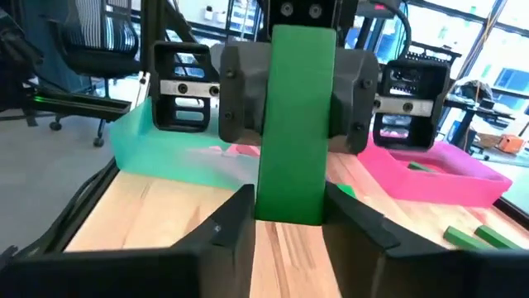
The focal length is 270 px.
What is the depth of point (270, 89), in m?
0.103
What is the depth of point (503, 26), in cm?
324.4
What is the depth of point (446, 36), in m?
3.281
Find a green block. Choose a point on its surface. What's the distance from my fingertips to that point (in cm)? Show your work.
Where the fingertips would meet: at (296, 195), depth ≈ 10.9 cm
Green block: at (291, 185), depth ≈ 10.1 cm
Ahead = object depth - fingertip depth = 10.1 - 10.9 = -0.8 cm
Right of the fingertips ≈ -0.3 cm
Down from the fingertips ≈ -0.5 cm
Distance = √(ahead² + right² + down²) = √((-0.8)² + (-0.3)² + (-0.5)²) = 1.0 cm
